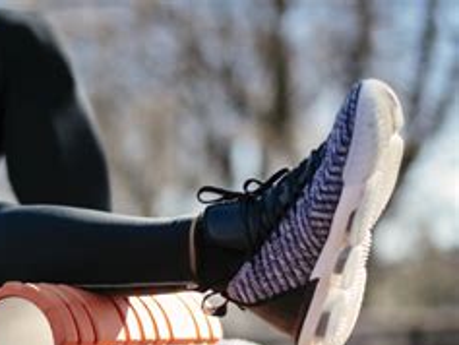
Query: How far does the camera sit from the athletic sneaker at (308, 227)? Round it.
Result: 6 ft or so.
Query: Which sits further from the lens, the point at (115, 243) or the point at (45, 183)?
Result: I'd go with the point at (45, 183).
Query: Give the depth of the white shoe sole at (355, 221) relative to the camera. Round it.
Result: 6 ft.
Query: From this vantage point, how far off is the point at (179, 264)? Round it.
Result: Somewhere near 6 ft.
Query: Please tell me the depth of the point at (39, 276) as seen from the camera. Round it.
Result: About 6 ft from the camera.
